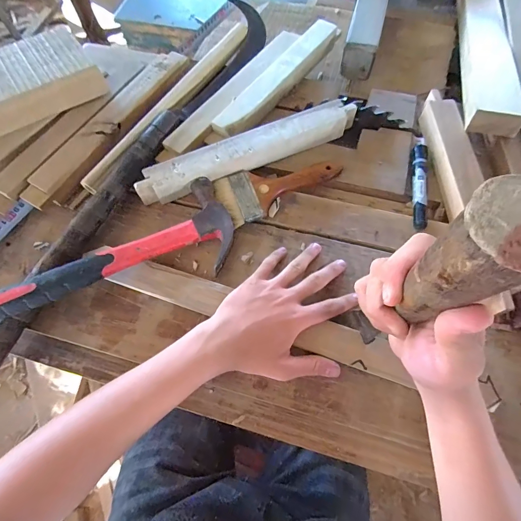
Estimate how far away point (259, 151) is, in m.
0.424
